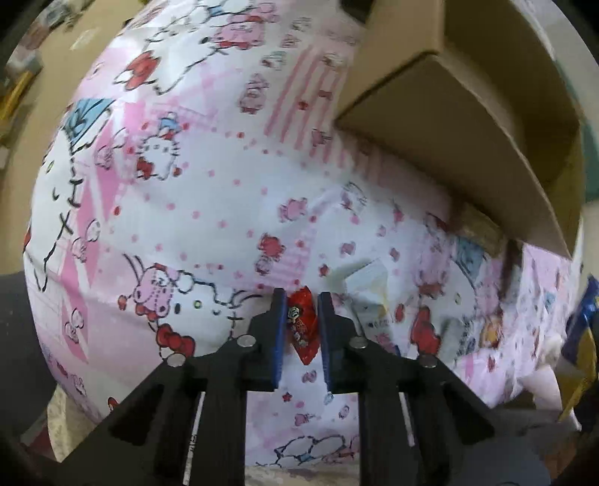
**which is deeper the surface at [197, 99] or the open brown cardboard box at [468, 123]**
the surface at [197, 99]

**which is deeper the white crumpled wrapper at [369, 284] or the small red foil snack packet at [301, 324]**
the white crumpled wrapper

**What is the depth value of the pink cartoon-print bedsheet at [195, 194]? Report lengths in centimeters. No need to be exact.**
11 centimeters

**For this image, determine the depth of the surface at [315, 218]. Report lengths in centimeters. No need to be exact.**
13 centimeters

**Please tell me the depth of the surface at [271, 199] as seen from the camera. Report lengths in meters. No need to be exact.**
0.12 meters

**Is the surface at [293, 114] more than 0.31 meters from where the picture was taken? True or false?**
false

